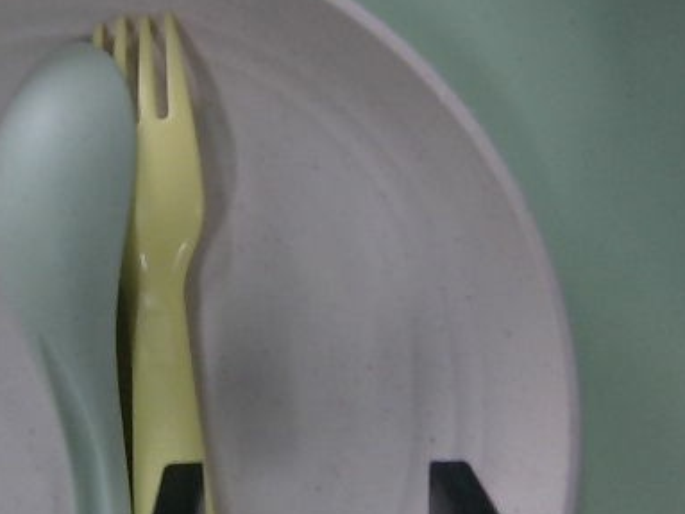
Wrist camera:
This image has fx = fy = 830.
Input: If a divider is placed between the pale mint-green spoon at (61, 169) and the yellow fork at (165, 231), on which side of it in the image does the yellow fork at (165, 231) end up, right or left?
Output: Right
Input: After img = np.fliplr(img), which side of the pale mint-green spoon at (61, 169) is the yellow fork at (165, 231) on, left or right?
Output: Left
